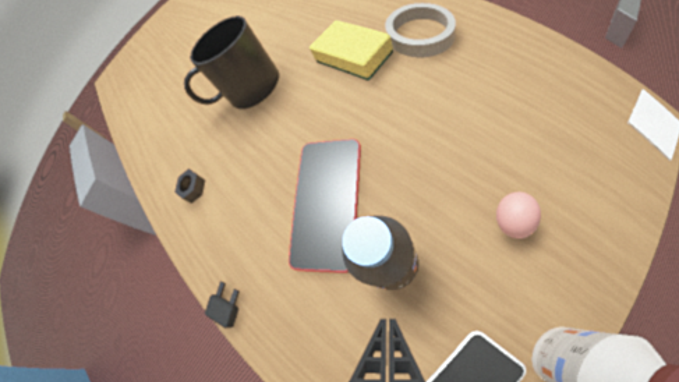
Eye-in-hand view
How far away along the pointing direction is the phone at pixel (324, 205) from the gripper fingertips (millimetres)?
177 millimetres
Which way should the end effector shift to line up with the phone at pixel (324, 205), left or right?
left
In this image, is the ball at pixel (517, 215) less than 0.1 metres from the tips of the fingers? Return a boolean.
false
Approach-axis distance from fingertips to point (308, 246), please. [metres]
0.154 metres
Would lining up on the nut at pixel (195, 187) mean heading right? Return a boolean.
false
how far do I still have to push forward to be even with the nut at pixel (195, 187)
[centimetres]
21.0 centimetres
